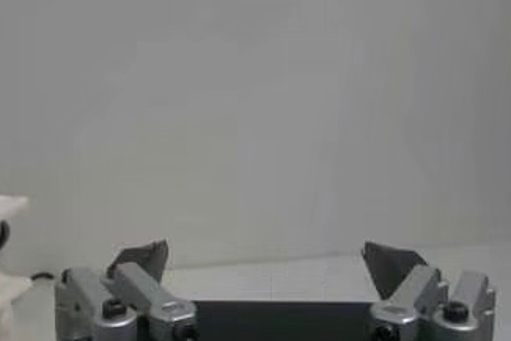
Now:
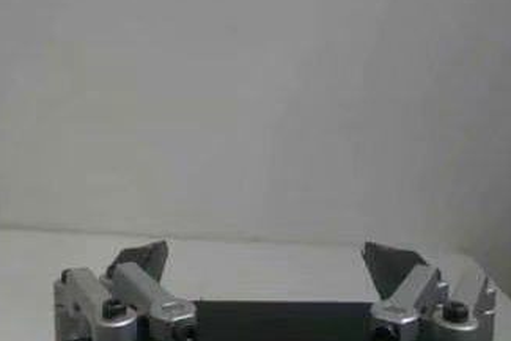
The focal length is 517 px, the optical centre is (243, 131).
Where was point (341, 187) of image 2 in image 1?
[411, 194]
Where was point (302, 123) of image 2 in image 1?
[364, 137]
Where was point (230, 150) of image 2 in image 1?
[297, 172]
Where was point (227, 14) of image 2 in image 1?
[276, 45]
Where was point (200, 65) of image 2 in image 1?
[257, 96]
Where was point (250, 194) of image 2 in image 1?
[323, 212]
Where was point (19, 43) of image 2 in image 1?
[84, 101]
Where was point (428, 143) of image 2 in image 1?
[492, 139]
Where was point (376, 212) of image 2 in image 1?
[449, 213]
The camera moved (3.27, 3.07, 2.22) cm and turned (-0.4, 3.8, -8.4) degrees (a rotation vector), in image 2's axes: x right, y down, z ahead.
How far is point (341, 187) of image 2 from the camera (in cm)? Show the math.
Same point in image 1: (411, 194)
Lens distortion: small
Without the rotation = (411, 194) rotated by (0.4, -3.8, 8.4) degrees = (363, 210)
Shift in y = 210 − 187 = 23 px
Pixels from centre = 210 − 131 = 79 px
Depth = (focal length × move down − pixels from centre × move ahead) ÷ shift = (517 × 3.07 − 79 × 2.22) ÷ 23 = (1587.19 − 175.38) ÷ 23 = 1411.81 ÷ 23 = 61.4 cm
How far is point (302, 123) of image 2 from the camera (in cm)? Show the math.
Same point in image 1: (364, 137)
Lens distortion: small
Without the rotation = (364, 137) rotated by (0.4, -3.8, 8.4) degrees = (327, 148)
Shift in x = 327 − 302 = 25 px
Pixels from centre = 327 − 243 = 84 px
Depth = (focal length × move right − pixels from centre × move ahead) ÷ shift = (517 × 3.27 − 84 × 2.22) ÷ 25 = (1690.59 − 186.48) ÷ 25 = 1504.11 ÷ 25 = 60.2 cm
